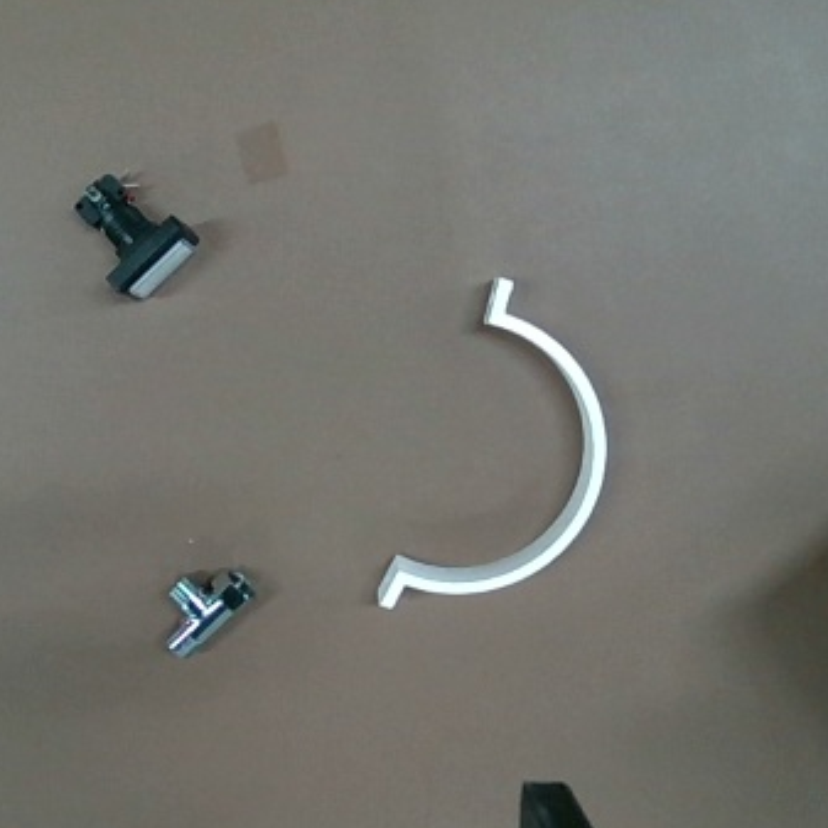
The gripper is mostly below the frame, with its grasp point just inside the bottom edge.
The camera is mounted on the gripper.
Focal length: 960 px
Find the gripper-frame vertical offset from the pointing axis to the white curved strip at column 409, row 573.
down 1.7 inches
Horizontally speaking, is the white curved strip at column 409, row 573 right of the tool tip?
yes
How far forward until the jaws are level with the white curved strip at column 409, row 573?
14.9 inches
